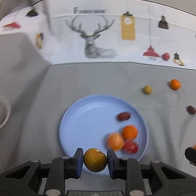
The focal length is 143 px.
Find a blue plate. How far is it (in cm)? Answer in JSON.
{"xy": [80, 121], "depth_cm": 33.8}
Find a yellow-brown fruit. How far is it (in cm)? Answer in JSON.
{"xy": [95, 160], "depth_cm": 12.5}
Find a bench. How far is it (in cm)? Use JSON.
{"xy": [23, 96], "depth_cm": 28.4}
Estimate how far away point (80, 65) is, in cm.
47.0
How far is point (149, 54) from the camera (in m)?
0.529
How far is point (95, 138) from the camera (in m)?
0.319
